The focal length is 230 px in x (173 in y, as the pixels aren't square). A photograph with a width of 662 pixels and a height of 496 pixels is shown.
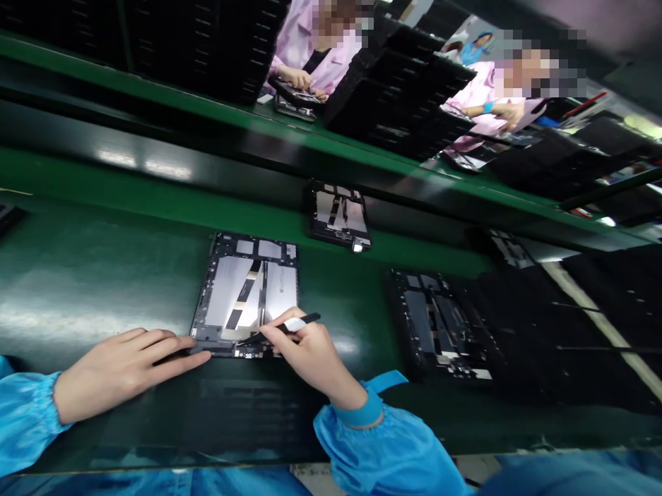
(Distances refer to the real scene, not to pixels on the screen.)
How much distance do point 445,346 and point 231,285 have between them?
0.40m

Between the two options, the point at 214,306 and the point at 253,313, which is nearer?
the point at 214,306

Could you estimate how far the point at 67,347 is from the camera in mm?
179

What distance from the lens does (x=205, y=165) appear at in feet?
1.56

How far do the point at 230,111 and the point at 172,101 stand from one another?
0.580 ft

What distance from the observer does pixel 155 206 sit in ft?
1.13

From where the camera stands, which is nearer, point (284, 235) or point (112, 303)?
point (112, 303)

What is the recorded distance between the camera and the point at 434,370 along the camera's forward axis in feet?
1.40

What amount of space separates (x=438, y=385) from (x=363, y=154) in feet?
3.04

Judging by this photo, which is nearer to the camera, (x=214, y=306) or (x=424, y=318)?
(x=214, y=306)

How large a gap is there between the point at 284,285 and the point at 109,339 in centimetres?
24.2

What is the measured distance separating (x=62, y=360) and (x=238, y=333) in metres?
0.20

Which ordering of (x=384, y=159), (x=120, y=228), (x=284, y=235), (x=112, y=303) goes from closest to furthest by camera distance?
(x=112, y=303) < (x=120, y=228) < (x=284, y=235) < (x=384, y=159)

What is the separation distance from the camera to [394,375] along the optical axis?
298mm

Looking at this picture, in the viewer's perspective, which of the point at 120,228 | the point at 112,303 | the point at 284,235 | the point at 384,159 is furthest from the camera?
the point at 384,159

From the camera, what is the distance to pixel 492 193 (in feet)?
4.44

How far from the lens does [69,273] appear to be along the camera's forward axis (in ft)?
0.69

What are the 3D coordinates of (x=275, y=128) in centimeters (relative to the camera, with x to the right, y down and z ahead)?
(-18.8, -55.5, 77.0)

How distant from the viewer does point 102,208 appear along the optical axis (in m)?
0.28

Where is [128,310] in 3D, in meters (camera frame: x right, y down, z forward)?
(-0.258, 0.110, 0.230)

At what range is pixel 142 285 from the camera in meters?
0.26

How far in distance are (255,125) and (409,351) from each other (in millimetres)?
912

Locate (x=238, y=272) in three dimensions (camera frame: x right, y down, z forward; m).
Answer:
(-0.138, 0.052, 0.324)
